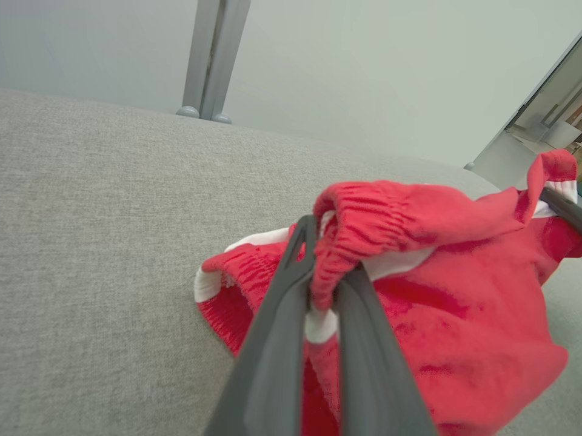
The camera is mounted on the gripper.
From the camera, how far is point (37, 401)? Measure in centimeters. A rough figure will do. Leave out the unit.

11

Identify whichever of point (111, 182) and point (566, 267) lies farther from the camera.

point (566, 267)

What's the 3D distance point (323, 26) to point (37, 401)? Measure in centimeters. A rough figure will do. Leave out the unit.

63

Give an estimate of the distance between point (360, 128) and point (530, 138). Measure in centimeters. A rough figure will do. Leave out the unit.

431

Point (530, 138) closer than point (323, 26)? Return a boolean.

False

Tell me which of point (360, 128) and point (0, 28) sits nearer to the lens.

point (0, 28)

